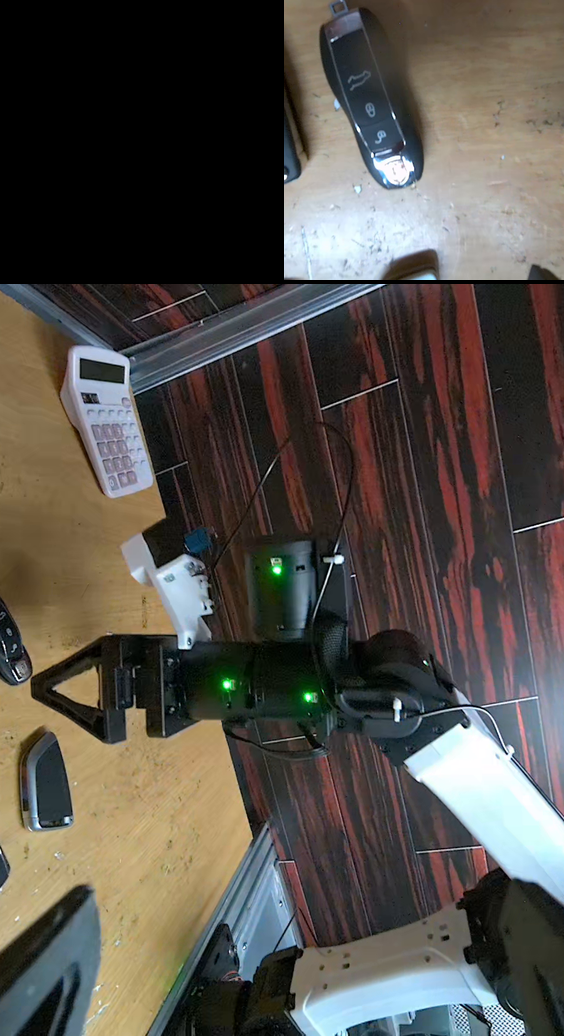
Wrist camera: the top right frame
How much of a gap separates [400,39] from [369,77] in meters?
0.03

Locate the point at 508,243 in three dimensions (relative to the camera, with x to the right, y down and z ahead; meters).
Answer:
(0.043, 0.049, 0.161)

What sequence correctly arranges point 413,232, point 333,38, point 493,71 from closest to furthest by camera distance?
point 333,38 → point 493,71 → point 413,232

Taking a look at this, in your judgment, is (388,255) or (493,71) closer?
(493,71)

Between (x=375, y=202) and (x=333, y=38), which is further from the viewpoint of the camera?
(x=375, y=202)

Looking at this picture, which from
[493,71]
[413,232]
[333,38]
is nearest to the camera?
[333,38]

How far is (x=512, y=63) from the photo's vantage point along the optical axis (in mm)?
135

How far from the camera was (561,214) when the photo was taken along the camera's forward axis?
156 millimetres

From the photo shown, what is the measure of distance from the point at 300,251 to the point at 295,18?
119mm

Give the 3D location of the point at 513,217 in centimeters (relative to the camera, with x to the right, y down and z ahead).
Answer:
(4.4, 3.6, 15.7)

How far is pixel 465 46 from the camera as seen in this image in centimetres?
13.2

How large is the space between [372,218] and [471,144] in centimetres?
6.4

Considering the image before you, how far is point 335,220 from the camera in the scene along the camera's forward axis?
0.16 metres

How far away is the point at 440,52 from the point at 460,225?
0.08 m

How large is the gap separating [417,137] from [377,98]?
1.04 inches

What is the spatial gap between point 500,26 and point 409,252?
117 millimetres

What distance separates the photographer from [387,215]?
15.7 cm

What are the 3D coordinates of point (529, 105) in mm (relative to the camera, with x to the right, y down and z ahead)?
(48, -15, 140)

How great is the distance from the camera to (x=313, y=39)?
130 mm

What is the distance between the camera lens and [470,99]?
0.14 m

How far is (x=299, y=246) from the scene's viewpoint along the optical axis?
0.16 m

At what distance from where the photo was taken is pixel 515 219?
0.16 meters

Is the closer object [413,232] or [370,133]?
[370,133]
